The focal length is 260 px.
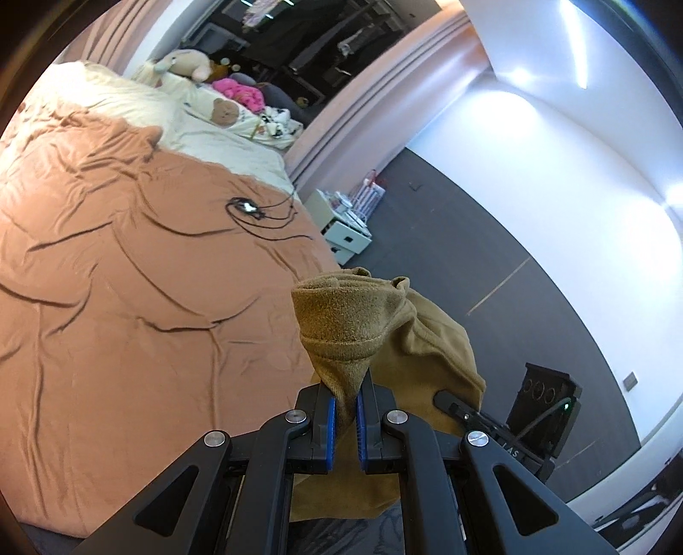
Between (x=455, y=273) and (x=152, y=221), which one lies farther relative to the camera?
(x=455, y=273)

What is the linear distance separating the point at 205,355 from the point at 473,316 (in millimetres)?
1347

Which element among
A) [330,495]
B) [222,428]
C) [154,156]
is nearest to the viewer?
[330,495]

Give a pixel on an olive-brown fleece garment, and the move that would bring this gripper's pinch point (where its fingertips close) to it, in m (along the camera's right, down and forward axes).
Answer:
(355, 324), offset (0.004, -0.025, -0.037)

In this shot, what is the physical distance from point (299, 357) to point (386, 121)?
166.1 centimetres

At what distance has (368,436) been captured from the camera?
0.072m

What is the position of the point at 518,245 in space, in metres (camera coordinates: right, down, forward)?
(0.973, -0.280, 1.222)

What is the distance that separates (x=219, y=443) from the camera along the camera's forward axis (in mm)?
61

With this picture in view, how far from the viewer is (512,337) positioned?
1.176m

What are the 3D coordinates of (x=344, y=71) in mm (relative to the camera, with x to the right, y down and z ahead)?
(4, -1707, 1461)

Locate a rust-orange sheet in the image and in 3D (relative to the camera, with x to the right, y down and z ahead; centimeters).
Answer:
(128, 299), at (-34.7, 0.5, 32.0)

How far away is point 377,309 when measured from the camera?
0.318 ft

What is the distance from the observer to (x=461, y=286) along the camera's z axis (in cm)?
141.1

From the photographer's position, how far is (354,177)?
5.749ft

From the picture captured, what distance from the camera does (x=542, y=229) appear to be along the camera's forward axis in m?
1.141

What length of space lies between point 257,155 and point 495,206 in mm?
1384

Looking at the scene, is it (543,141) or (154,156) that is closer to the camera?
(154,156)

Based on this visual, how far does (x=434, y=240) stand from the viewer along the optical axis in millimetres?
1559

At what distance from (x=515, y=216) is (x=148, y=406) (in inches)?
67.76
